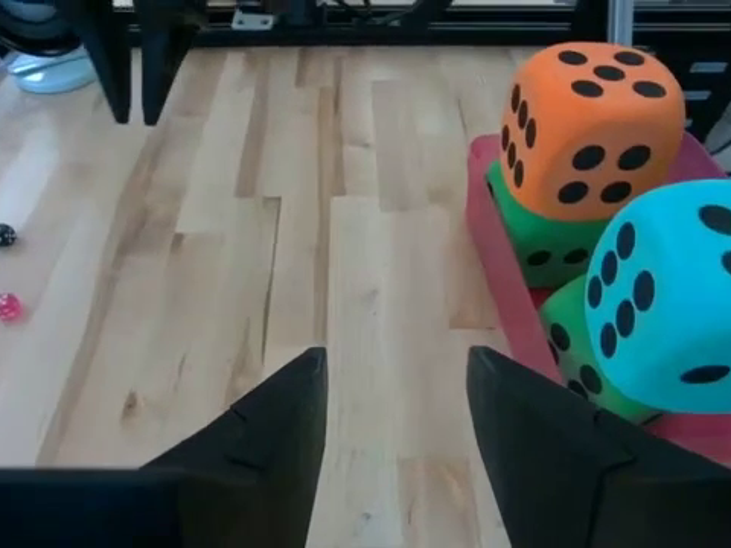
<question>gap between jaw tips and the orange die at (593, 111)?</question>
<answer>I estimate 21.0 centimeters.</answer>
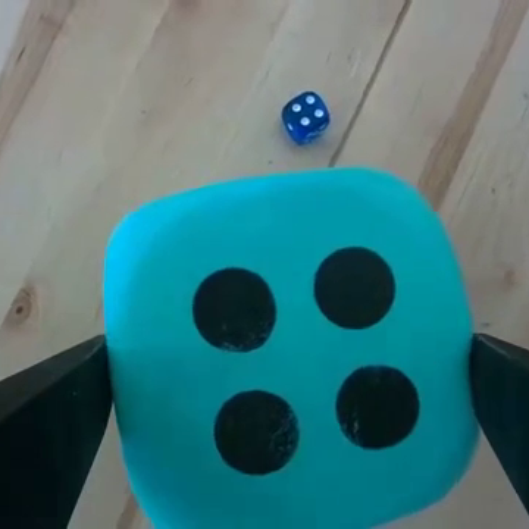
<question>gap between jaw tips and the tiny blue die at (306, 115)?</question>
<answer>I estimate 9.2 centimeters.</answer>
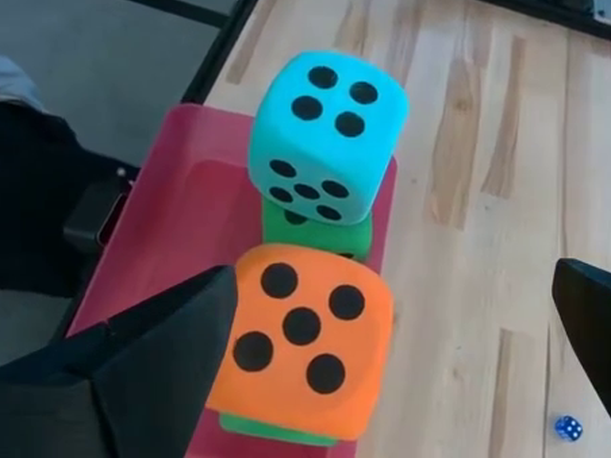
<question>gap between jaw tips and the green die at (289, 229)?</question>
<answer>I estimate 20.2 centimeters.</answer>
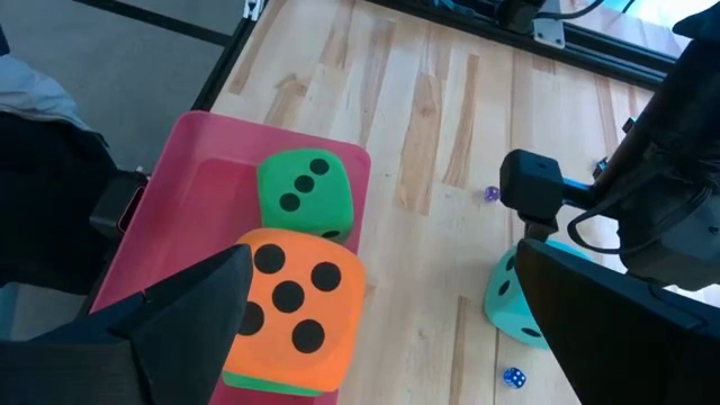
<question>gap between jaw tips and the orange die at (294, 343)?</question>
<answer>I estimate 10.5 centimeters.</answer>
